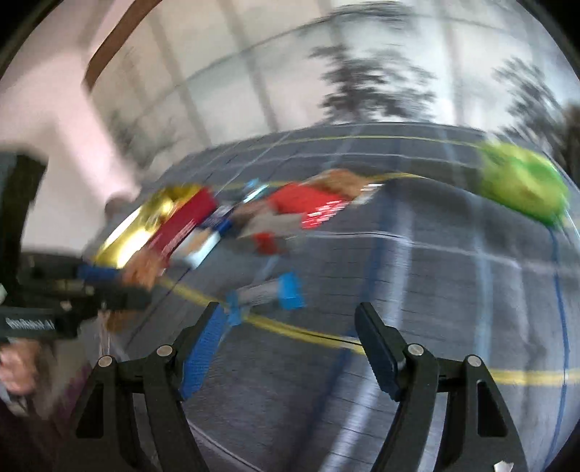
<question>the depth at the spot at (281, 129)?</question>
<answer>It's 1.106 m away.</answer>
<question>Tell me how far into the scene the spot at (447, 221) sits, measured from the camera.</question>
<answer>I'd say 0.187 m.</answer>
<question>Estimate how far from the lens the spot at (429, 376) is.</question>
<answer>Approximately 0.052 m.</answer>
